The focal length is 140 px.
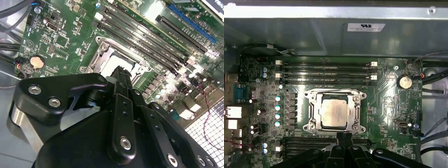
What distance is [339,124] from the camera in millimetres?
221

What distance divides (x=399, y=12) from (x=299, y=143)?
22.4 centimetres

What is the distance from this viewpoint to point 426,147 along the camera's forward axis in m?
0.236

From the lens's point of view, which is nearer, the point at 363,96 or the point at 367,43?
the point at 367,43

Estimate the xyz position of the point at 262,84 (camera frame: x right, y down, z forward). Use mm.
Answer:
(-122, -1, 231)

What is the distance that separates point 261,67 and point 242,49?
59 millimetres

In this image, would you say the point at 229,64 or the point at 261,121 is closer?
the point at 229,64

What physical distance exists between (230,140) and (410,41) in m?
0.288

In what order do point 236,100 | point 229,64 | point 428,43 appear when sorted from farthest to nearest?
point 236,100
point 229,64
point 428,43

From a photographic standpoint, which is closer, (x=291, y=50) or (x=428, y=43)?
(x=428, y=43)

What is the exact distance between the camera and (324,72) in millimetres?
227

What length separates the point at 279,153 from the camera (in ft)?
0.700

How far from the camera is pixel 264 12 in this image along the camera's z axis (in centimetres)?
8.1

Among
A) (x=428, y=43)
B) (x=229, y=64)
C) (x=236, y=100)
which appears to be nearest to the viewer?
(x=428, y=43)

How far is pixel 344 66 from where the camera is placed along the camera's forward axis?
0.743 feet

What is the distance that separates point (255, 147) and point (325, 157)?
183 millimetres

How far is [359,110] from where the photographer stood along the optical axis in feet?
0.730

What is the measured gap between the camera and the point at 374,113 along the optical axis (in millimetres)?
227

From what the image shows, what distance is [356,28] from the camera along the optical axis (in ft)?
0.401

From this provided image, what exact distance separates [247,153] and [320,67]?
0.191 meters

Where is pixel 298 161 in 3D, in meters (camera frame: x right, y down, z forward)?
(-0.025, 0.052, 0.094)

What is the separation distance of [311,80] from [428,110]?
20.8cm

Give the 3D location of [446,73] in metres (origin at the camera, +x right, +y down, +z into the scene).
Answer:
(0.187, -0.021, 0.230)
